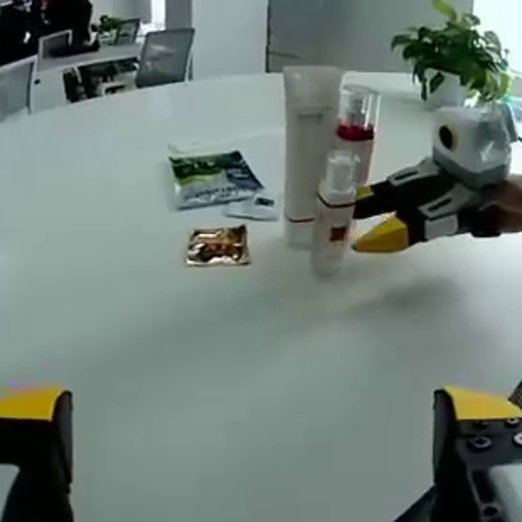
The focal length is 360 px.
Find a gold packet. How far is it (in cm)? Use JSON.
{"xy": [213, 246], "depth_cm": 37.6}
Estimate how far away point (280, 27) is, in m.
3.384
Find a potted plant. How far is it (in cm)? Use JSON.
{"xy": [457, 61], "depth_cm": 82.9}
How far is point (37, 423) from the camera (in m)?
0.075
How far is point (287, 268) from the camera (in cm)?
35.3
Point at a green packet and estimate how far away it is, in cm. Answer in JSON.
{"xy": [218, 179], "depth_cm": 49.6}
